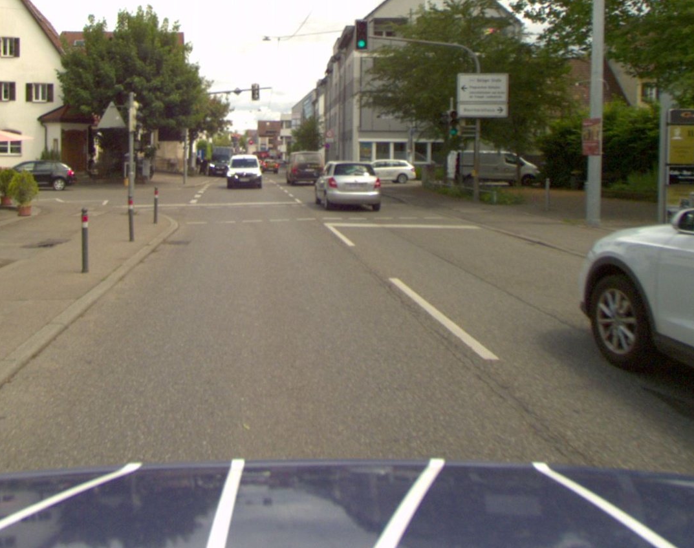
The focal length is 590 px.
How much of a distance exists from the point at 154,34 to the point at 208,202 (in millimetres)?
14187

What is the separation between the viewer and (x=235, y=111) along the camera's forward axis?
1839 inches

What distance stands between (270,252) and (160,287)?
2.91m

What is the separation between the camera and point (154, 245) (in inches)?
422

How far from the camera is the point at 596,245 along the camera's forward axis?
39.4 ft

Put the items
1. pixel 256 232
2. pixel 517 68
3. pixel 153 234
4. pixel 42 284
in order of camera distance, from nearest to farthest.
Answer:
pixel 42 284 → pixel 153 234 → pixel 256 232 → pixel 517 68

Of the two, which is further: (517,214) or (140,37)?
(140,37)

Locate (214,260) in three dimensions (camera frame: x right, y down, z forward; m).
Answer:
(-2.25, -0.21, 9.64)

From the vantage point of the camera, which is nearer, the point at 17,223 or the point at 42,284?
the point at 42,284

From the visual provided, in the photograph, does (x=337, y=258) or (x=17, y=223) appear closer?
(x=337, y=258)

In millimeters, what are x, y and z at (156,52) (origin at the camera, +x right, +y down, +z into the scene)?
(-9783, -11187, 27584)

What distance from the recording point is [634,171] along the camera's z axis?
25980mm

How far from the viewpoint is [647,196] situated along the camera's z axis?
20.5 meters

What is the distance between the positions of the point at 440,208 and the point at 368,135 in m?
25.2

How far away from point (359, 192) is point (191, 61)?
19.0 metres

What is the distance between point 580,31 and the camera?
1907 centimetres

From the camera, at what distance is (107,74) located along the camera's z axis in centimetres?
2616

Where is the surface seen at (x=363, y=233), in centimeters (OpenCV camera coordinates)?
(23, -91, 1315)

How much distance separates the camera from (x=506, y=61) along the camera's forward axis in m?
21.9

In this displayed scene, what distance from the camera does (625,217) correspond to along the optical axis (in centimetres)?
1691

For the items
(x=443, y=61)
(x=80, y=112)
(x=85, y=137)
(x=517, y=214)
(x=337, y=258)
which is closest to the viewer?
(x=337, y=258)

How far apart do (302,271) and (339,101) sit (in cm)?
4921

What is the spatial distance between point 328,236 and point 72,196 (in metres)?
14.7
